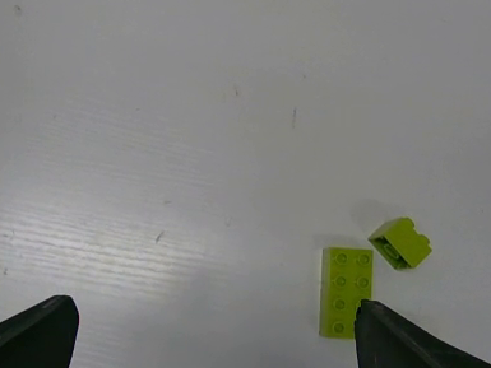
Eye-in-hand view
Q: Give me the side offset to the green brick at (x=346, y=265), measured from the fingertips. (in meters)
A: 0.087 m right
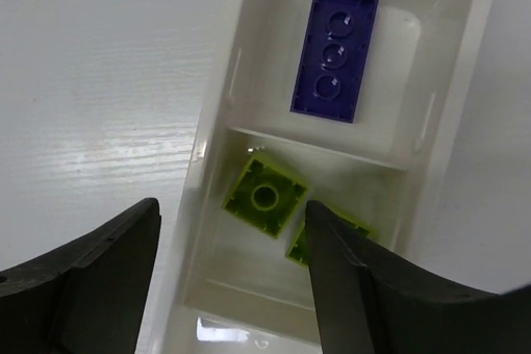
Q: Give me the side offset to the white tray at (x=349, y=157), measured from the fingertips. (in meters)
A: 0.059 m right
